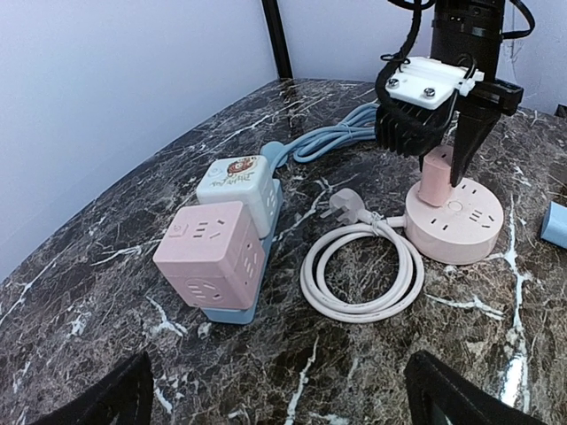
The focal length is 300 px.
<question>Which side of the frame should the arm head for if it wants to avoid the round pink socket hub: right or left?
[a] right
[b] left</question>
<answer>b</answer>
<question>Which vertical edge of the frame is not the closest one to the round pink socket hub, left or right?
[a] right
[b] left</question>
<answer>b</answer>
